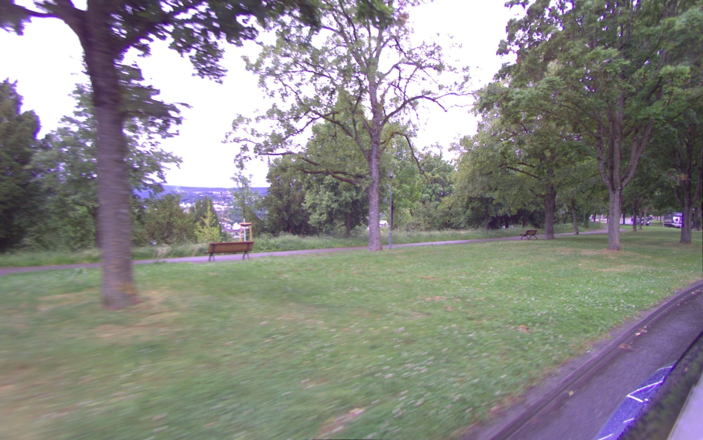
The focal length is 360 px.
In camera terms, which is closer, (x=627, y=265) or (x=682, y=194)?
(x=627, y=265)

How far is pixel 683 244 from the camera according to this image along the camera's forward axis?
18.0 metres

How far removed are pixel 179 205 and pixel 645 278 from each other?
129 ft

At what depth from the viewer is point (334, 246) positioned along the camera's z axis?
71.5 feet

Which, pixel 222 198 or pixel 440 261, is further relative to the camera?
pixel 222 198

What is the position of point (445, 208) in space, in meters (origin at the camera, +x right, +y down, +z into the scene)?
(15.32, -1.17, 56.15)

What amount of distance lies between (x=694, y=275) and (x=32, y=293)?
42.4 feet

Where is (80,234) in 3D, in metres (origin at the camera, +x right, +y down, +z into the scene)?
(-13.09, 0.88, 17.88)

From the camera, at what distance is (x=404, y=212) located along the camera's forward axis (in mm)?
41541

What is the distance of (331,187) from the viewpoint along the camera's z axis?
23849 mm

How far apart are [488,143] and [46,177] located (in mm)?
24202

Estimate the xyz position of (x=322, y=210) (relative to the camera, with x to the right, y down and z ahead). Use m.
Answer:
(-1.61, -0.32, 23.94)

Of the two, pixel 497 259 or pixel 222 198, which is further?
pixel 222 198

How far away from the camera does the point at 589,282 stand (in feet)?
23.6

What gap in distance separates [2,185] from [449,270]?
16713mm

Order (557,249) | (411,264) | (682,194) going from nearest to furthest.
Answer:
1. (411,264)
2. (557,249)
3. (682,194)

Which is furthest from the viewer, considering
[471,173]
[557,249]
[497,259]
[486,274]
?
[471,173]

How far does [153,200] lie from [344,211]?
44.8 ft

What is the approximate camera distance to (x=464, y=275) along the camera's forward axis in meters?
8.08

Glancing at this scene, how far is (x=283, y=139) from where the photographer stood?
1614 centimetres

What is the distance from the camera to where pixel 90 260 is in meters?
14.6

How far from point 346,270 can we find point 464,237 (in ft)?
75.2

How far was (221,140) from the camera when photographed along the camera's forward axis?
14.3m
